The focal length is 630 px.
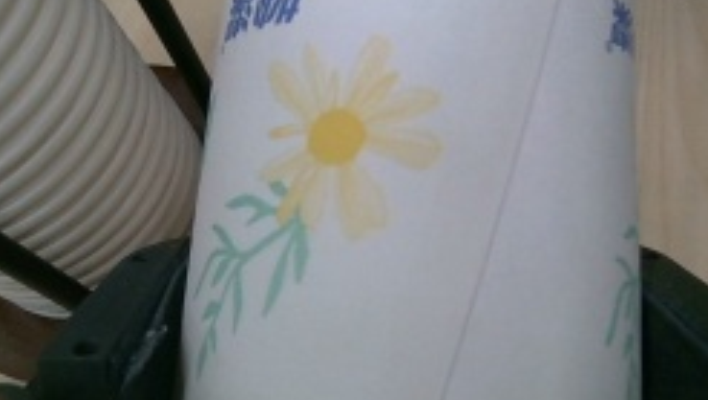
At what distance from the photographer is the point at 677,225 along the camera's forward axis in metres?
0.162

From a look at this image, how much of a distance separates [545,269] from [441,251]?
0.033 feet

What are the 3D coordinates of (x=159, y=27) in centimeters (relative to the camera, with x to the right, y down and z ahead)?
(-4.6, -4.0, 14.7)

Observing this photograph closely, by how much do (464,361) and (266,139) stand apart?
0.027m

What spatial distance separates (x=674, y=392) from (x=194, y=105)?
0.158 meters

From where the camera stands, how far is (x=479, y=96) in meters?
0.056

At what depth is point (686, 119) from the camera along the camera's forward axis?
17.7 centimetres

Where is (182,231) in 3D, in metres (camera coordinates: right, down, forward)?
(-0.047, 0.009, 0.169)

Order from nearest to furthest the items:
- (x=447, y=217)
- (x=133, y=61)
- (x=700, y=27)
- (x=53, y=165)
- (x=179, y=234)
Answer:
(x=447, y=217) → (x=53, y=165) → (x=133, y=61) → (x=179, y=234) → (x=700, y=27)

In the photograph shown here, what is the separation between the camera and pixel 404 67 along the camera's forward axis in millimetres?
56

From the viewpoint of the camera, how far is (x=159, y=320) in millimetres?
71

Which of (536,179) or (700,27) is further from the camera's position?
(700,27)

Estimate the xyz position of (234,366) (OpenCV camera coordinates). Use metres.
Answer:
(-0.012, 0.016, 0.060)

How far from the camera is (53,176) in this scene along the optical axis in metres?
0.125

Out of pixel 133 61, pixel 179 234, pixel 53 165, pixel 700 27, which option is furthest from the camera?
pixel 700 27

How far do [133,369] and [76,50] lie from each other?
0.083 meters

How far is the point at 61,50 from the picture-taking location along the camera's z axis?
4.69 inches

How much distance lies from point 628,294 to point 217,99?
4.8 centimetres

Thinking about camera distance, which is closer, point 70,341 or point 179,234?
point 70,341

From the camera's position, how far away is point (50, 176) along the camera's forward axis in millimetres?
125

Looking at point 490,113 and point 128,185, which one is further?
point 128,185

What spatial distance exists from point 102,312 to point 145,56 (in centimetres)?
17.9

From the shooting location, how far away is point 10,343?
16.6 cm
